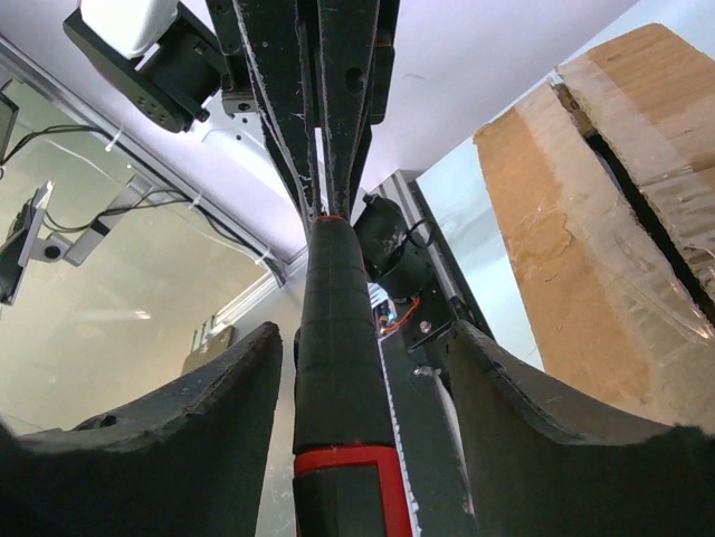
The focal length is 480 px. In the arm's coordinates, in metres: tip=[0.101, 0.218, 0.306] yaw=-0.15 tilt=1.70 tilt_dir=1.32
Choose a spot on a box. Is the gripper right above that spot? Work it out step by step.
Box: at (673, 260)
Spot straight below the gripper: (500, 434)
Offset right in the image ≈ 0.087 m
Offset up in the image ≈ 0.055 m
Image right, in the arm's axes = (cos(yaw), sin(yaw)) = (cos(-0.15), sin(-0.15)) = (0.989, -0.149)
Image up, in the arm's axes = (-sin(yaw), cos(yaw)) = (0.149, 0.989)
Move = offset right × image right + offset up × image up = 0.087 × (0.989, -0.149) + 0.055 × (0.149, 0.989) = (0.094, 0.041) m
New position = tip + move = (0.101, 0.218) + (0.094, 0.041) = (0.195, 0.259) m
Length of the move = √(0.094² + 0.041²) = 0.103 m
Lined up (within 0.02 m)? 0.103 ≥ 0.02, so no
